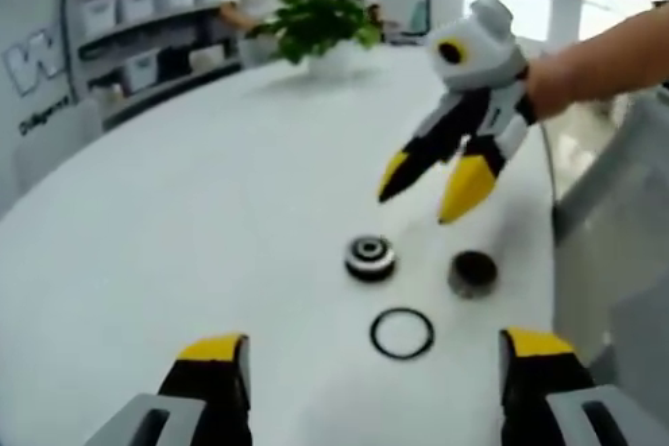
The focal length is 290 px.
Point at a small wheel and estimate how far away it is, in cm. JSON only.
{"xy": [368, 259], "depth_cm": 23.0}
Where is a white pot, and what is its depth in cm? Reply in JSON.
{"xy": [339, 61], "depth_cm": 77.4}
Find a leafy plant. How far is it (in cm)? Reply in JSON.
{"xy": [312, 23], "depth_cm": 67.4}
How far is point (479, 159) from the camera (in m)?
0.180
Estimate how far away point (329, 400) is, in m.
0.155
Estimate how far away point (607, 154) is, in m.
0.242
